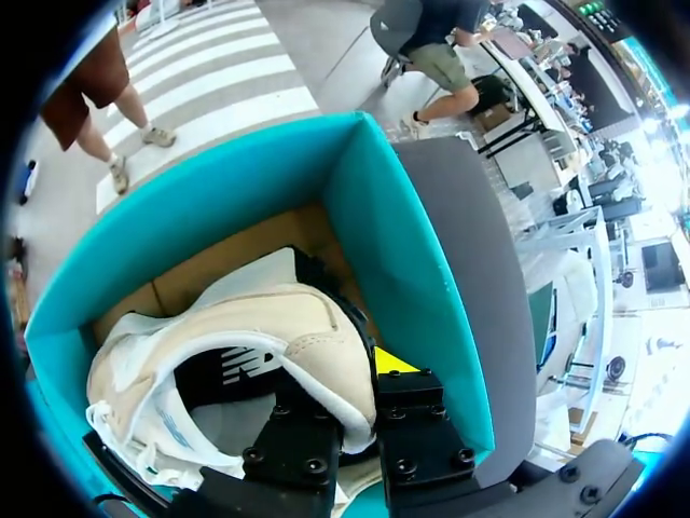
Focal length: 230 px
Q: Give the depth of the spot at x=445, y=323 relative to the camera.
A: 134 mm
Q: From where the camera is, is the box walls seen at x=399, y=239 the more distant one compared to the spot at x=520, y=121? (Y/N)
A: N
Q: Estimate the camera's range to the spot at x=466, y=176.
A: 333 mm
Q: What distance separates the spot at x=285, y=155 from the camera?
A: 118 mm
